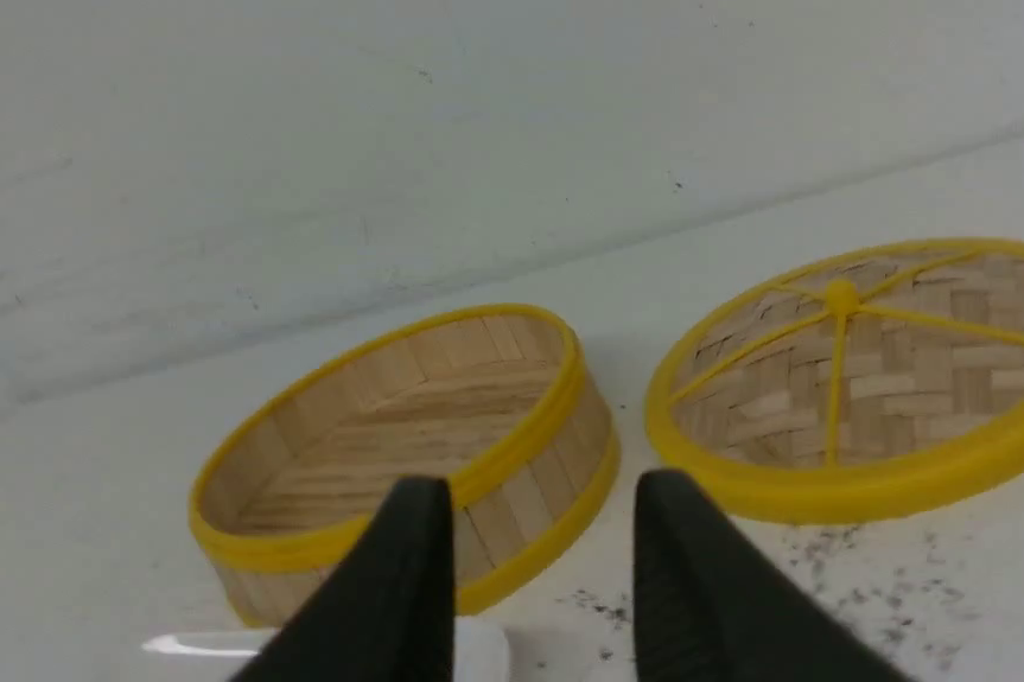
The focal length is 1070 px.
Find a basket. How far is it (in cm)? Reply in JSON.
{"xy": [463, 401], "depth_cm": 64.5}
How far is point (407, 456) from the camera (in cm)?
60.7
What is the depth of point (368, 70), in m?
0.872
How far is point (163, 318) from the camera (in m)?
1.072
